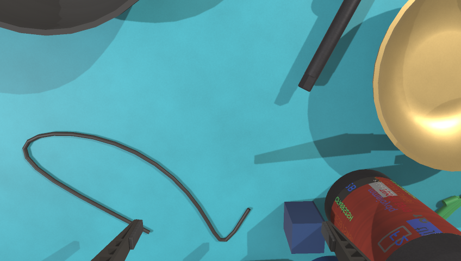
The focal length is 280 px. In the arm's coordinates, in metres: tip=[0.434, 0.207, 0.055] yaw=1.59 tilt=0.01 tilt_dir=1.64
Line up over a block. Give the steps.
Block: pixel (303, 227)
Going straight down, the gripper lands at: (231, 172)
Error right in the image: about 0.052 m
Error up in the image: about -0.029 m
Image right, in the arm's axes = (cos(yaw), sin(yaw)) = (cos(1.59), sin(1.59)) = (-0.019, 1.000)
Image up, in the arm's axes = (-sin(yaw), cos(yaw)) = (-1.000, -0.019)
Move = error right * image right + error up * image up = 0.052 * (-0.019, 1.000) + (-0.029) * (-1.000, -0.019) = (0.028, 0.053) m
Goal = tip + move = (0.434, 0.207) + (0.028, 0.053) = (0.462, 0.260) m
Distance to move = sqrt(0.028^2 + 0.053^2) = 0.060 m
Lined up already (within 0.02 m)? 0.060 >= 0.02, so no
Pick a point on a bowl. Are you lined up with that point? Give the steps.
Bowl: pixel (422, 82)
Going straight down, the gripper lands at: (231, 172)
Error right in the image: about 0.139 m
Error up in the image: about 0.072 m
Image right, in the arm's axes = (cos(yaw), sin(yaw)) = (cos(1.59), sin(1.59)) = (-0.019, 1.000)
Image up, in the arm's axes = (-sin(yaw), cos(yaw)) = (-1.000, -0.019)
Move = error right * image right + error up * image up = 0.139 * (-0.019, 1.000) + 0.072 * (-1.000, -0.019) = (-0.075, 0.138) m
Goal = tip + move = (0.434, 0.207) + (-0.075, 0.138) = (0.359, 0.345) m
Distance to move = sqrt((-0.075)^2 + 0.138^2) = 0.157 m
Lined up (within 0.02 m)? 0.157 >= 0.02, so no
